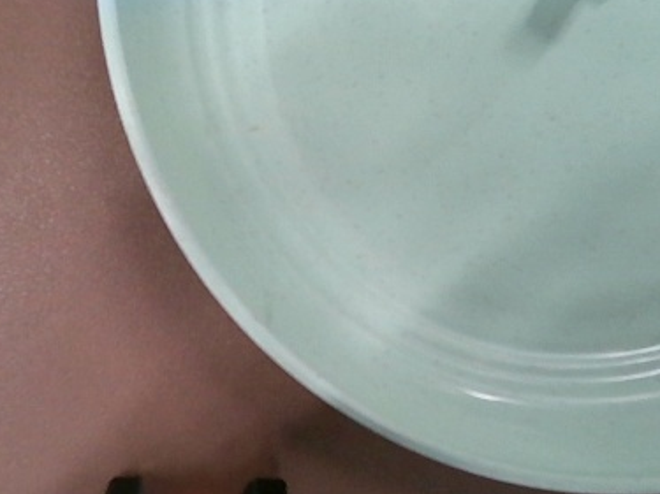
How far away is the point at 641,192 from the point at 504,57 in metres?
0.04

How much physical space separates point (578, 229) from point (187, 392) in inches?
3.66

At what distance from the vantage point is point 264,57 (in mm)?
142

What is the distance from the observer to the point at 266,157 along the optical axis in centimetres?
14.2

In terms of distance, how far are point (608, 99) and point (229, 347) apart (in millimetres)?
97

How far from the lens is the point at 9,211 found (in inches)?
5.66

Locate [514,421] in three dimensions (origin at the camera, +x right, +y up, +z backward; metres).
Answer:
(0.038, -0.036, -0.144)

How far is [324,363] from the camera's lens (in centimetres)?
13.1

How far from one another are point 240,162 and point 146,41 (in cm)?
3.0

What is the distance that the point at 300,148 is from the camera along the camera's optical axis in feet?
0.47

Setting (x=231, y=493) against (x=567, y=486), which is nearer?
(x=567, y=486)

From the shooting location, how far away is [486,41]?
14.9 cm

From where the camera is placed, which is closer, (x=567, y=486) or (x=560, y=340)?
(x=567, y=486)

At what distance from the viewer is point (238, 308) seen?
0.404 ft

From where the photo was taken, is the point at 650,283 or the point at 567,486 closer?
the point at 567,486

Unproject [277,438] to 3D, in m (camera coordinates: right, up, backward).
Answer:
(-0.012, -0.044, -0.155)

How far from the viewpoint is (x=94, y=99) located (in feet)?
0.47

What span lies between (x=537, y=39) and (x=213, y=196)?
7.6 cm

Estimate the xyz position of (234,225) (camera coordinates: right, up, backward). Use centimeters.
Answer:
(-1.9, 0.4, -13.4)

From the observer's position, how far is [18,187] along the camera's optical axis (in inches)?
5.66

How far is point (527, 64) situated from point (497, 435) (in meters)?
0.08
